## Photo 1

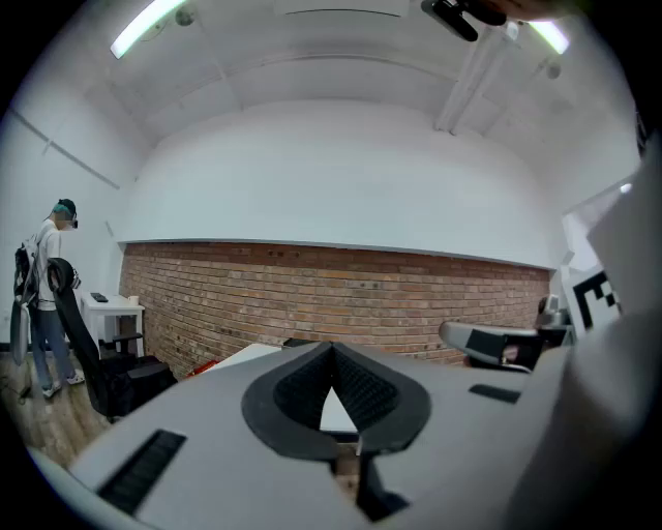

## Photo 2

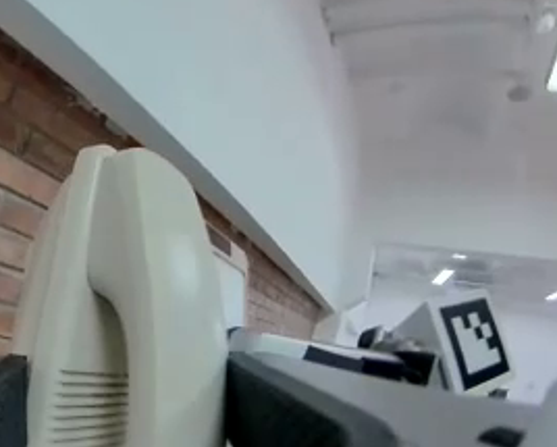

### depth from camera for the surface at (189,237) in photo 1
967 mm

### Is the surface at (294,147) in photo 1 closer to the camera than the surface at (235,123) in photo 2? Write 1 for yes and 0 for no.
0

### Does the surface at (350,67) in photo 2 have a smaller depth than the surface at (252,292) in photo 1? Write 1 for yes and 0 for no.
0

